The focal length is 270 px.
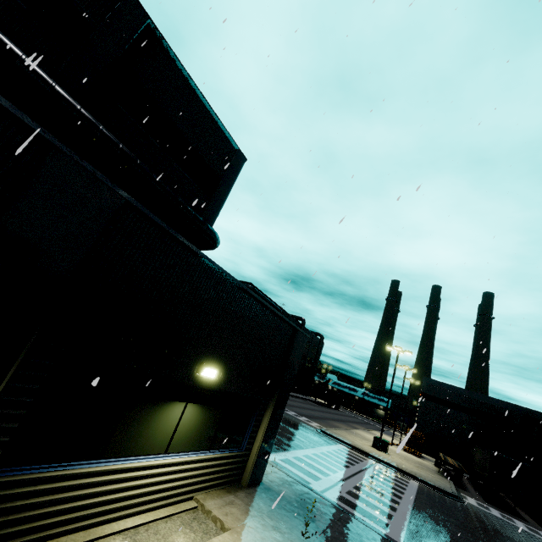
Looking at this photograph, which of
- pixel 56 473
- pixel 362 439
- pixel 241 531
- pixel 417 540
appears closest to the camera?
pixel 56 473

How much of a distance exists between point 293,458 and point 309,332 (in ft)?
183

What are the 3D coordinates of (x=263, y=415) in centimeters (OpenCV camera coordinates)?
(-23, 465, 873)

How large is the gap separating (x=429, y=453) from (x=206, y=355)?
4914cm

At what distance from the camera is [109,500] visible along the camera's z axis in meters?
4.80

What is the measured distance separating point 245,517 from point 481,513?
21.2 m

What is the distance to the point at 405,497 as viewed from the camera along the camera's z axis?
1464 cm

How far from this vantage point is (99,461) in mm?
4621

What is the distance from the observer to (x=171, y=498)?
5.97m

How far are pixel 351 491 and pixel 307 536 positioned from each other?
22.8 ft

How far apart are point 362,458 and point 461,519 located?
6.80 m

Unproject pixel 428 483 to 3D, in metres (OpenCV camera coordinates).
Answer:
(11.47, 15.47, 19.69)

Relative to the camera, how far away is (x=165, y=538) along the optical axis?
5.11 m

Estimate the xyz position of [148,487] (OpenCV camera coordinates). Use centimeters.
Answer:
(-246, 434, 544)

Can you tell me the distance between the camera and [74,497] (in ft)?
14.1

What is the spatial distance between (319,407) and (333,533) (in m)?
51.0

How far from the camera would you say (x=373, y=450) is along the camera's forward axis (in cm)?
2427

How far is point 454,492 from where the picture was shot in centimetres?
1984

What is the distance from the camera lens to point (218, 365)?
6.70 meters

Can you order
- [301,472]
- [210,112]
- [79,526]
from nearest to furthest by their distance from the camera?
[79,526] → [301,472] → [210,112]

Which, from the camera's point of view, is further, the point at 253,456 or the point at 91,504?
the point at 253,456

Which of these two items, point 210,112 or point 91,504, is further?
point 210,112

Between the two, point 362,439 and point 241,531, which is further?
point 362,439
